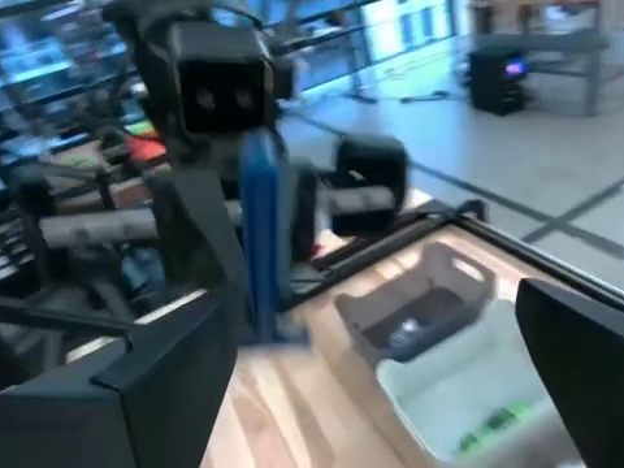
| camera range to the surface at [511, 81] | 3572 millimeters. |
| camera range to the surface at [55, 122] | 2481 millimeters. |
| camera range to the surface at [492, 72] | 3617 millimeters. |
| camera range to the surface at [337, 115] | 4701 millimeters. |
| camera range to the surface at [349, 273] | 759 millimeters. |
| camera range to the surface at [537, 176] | 2612 millimeters. |
